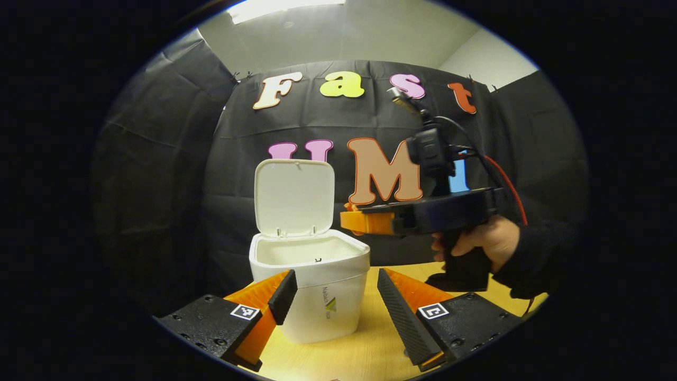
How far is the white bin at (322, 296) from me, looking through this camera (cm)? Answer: Around 21.0 centimetres.
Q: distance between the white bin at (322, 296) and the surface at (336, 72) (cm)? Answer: The distance is about 106.3 centimetres.
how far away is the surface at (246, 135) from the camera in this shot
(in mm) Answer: I'd estimate 736 millimetres.
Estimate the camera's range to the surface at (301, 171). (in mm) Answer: About 365 millimetres.
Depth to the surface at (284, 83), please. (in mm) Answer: It's about 738 millimetres away.
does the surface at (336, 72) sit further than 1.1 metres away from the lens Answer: no
